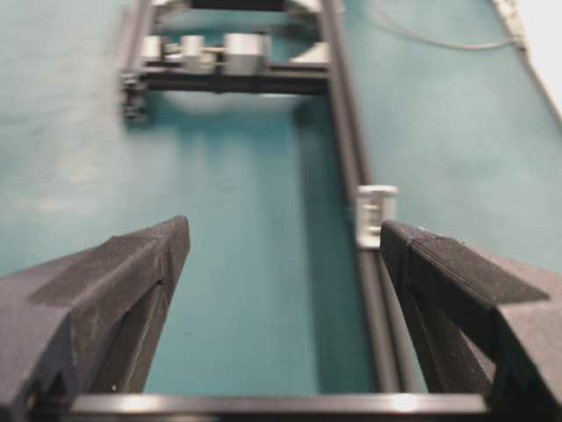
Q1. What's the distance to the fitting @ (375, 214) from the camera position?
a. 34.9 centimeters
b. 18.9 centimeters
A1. a

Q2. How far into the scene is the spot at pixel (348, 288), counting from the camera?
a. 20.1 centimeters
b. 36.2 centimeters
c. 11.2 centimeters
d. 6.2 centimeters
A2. b

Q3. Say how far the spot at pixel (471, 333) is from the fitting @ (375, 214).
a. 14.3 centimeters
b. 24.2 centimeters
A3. b

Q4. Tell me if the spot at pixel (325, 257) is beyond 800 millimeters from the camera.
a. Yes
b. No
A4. b

